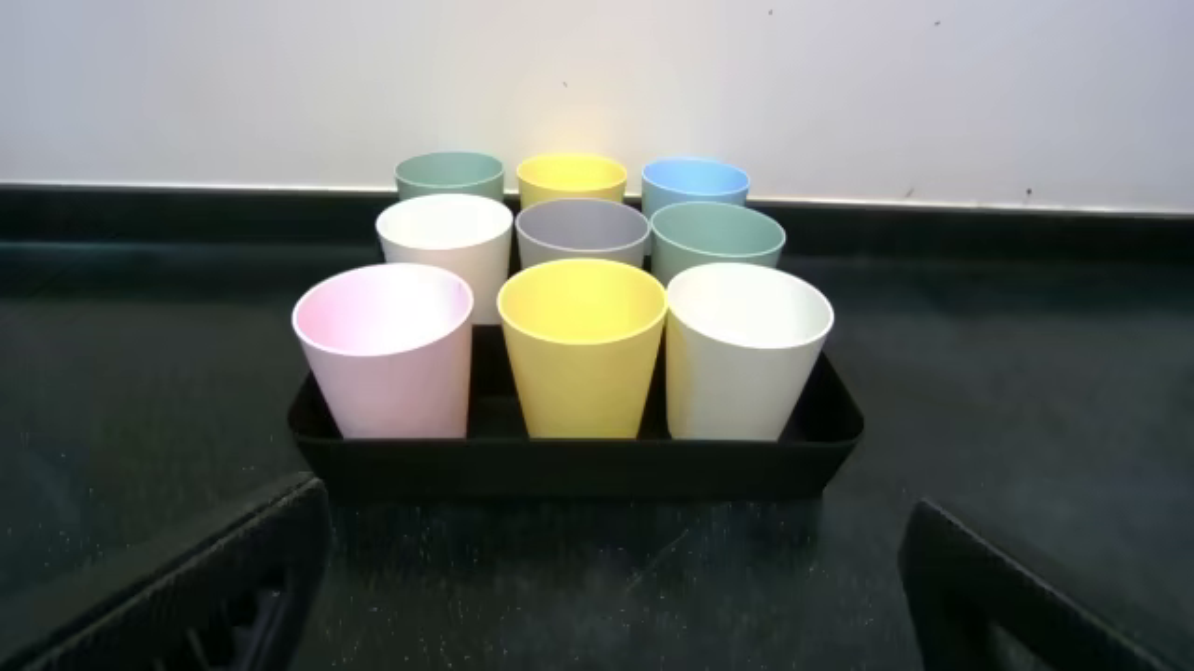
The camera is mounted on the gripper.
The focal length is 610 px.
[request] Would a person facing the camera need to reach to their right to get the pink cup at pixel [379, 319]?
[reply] yes
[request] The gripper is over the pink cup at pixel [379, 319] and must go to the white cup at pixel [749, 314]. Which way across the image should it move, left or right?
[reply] right
